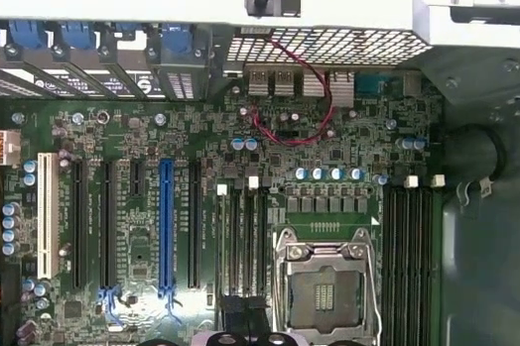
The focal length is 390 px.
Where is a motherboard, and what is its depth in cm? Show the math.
Location: (156, 210)
Edges: (3, 245), (384, 215)
Size in the image = √((384 − 3)² + (245 − 215)²) = 382 px
True size ≈ 27.6 cm
Depth = focal length × true size ÷ size in the image = 390 × 27.6 ÷ 382 = 28.2 cm
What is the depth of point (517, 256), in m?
0.229
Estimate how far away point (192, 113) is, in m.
0.284
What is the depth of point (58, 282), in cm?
27.9
